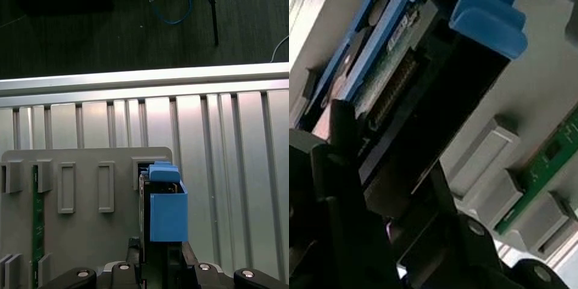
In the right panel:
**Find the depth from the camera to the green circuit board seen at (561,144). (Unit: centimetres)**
29.7

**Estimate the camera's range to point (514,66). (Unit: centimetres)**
28.5

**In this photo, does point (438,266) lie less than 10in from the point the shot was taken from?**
yes

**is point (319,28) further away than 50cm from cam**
no

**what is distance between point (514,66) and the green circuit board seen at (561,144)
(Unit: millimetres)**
54

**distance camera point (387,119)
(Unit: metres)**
0.127

